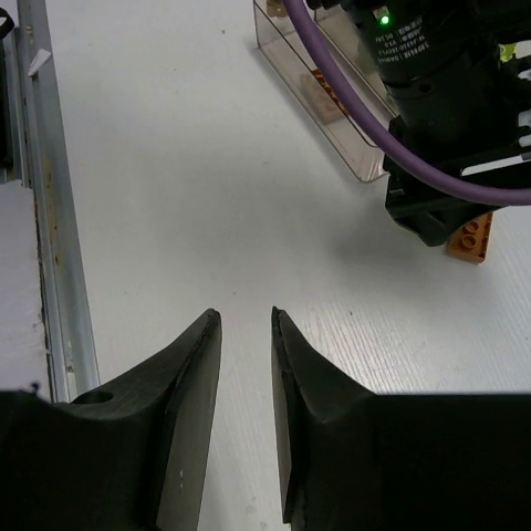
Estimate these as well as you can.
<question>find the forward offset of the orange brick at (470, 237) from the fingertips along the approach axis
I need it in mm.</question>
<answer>197 mm ahead.</answer>
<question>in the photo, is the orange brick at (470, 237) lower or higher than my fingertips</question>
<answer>The orange brick at (470, 237) is higher in the photo.</answer>
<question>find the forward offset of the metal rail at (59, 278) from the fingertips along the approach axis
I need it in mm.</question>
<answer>177 mm ahead.</answer>
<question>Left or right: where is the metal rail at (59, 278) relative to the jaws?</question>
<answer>From what I can see, left.</answer>
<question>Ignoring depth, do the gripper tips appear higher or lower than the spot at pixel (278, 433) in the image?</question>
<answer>The gripper tips are higher in the image.</answer>
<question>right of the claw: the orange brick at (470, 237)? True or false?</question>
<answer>True</answer>
